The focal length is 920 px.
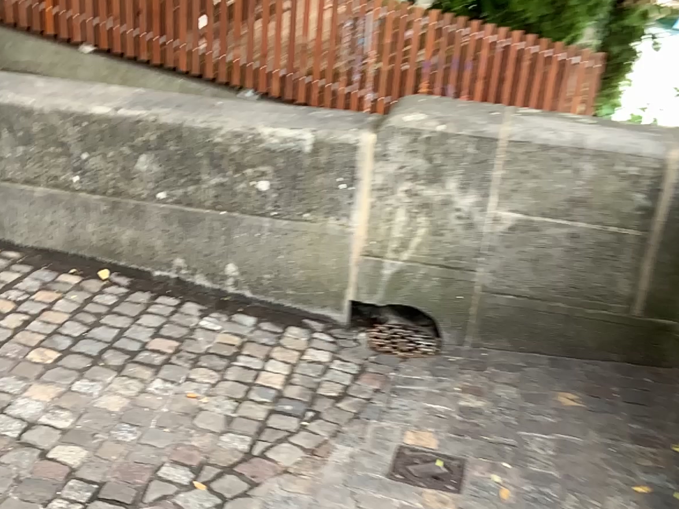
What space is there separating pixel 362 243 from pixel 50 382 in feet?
4.15

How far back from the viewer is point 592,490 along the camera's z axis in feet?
8.37

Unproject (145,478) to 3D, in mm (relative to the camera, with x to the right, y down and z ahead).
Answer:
(-510, 589, 2373)

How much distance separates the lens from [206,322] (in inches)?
131

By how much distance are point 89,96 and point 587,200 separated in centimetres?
194

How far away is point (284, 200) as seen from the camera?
344 centimetres

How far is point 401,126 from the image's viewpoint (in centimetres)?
331

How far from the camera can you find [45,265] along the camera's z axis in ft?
11.6

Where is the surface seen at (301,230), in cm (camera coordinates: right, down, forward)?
(-14, -9, 347)

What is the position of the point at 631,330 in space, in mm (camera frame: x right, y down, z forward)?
(1052, 276, 3378)

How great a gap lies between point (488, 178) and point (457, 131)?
0.65 ft

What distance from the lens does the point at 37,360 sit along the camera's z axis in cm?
286

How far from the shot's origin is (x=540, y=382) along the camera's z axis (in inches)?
126

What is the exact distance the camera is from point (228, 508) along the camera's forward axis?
2292mm

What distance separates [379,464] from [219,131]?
1.44m

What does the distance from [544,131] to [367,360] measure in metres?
1.00

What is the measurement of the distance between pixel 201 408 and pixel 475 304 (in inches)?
46.6

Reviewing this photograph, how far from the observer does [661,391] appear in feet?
10.5
